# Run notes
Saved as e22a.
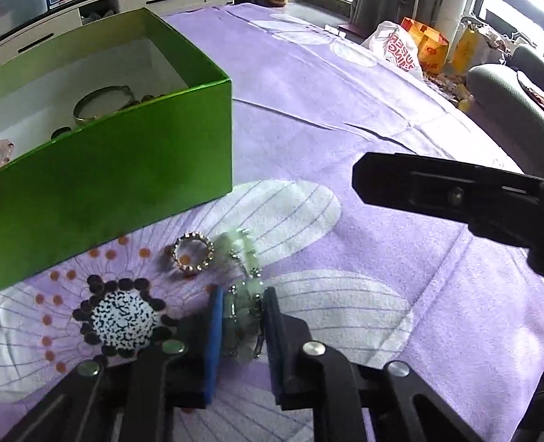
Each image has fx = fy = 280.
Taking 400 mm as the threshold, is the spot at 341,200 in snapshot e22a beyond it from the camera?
nope

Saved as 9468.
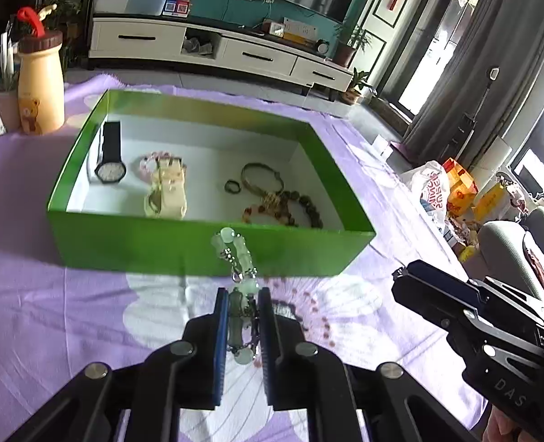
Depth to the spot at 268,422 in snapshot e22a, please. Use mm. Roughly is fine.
roughly 98 mm

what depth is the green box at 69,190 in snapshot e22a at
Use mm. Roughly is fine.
roughly 94 mm

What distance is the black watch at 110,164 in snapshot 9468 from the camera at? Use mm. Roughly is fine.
roughly 240 mm

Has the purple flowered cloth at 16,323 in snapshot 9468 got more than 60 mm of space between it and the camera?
yep

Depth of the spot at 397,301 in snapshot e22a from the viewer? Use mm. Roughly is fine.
roughly 136 mm

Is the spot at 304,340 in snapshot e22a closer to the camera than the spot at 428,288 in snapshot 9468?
yep

